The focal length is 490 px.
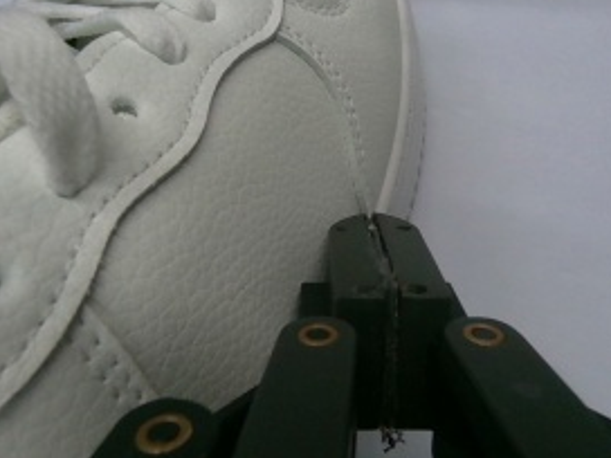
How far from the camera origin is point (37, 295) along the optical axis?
0.225 ft

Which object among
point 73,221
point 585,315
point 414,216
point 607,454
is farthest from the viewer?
point 414,216

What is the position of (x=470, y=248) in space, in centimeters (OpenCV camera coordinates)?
(4.9, 0.6, 14.1)

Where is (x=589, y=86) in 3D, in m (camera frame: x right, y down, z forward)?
(0.091, -0.045, 0.150)

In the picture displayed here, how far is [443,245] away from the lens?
143 millimetres

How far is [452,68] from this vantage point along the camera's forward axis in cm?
16.4

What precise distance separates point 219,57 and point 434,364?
0.068m

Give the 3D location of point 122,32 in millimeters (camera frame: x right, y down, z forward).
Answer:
(-33, -36, 89)

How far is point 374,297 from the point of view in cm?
7.7

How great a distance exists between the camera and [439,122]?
6.21 inches

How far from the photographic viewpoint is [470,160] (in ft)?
0.495

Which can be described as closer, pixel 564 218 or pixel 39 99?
pixel 39 99

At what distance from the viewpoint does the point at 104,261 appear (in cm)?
7.4

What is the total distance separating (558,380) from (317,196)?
0.196ft

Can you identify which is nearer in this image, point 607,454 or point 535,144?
point 607,454

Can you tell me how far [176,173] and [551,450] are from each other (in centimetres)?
6.7

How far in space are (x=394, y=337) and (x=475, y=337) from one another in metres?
0.013

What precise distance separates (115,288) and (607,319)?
0.122 m

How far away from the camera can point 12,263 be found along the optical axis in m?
0.068

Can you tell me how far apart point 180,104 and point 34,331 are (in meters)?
0.044

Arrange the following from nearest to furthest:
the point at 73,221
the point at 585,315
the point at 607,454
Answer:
1. the point at 607,454
2. the point at 73,221
3. the point at 585,315

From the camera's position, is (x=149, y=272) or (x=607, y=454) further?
(x=149, y=272)

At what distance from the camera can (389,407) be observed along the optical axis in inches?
3.03
